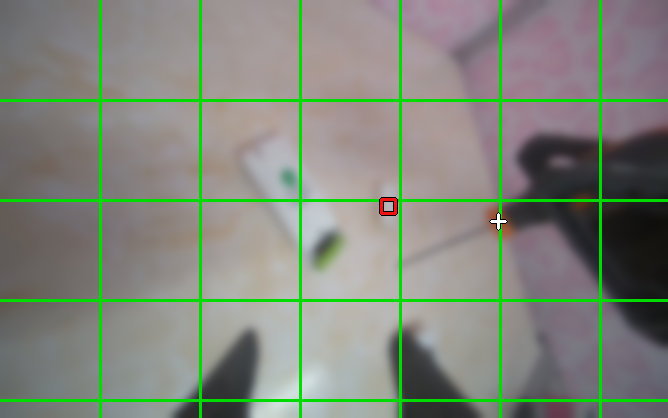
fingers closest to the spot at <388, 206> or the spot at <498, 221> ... spot at <498, 221>
